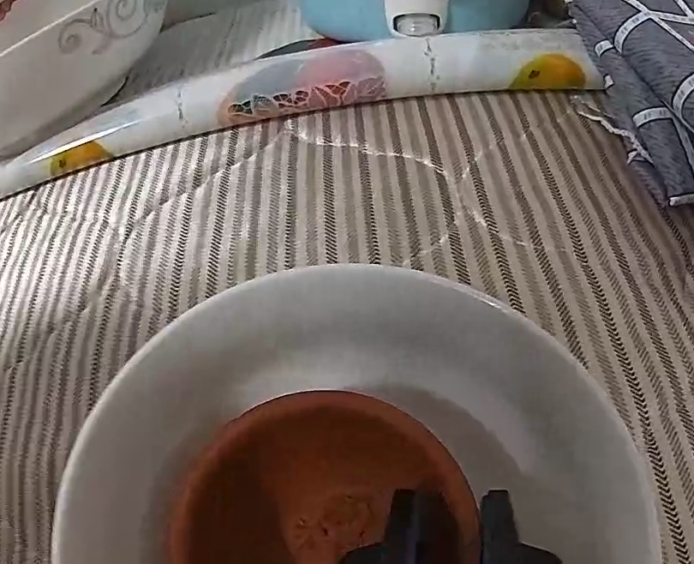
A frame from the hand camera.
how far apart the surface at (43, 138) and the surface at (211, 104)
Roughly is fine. Approximately 11 centimetres
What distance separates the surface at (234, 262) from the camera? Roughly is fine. Approximately 20 centimetres
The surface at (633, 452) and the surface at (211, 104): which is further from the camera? The surface at (211, 104)
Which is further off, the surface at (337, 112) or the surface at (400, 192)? The surface at (337, 112)
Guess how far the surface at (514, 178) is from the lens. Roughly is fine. Approximately 21 centimetres
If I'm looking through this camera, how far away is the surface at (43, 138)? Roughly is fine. Approximately 26 centimetres
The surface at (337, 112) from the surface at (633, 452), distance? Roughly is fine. Approximately 22 centimetres
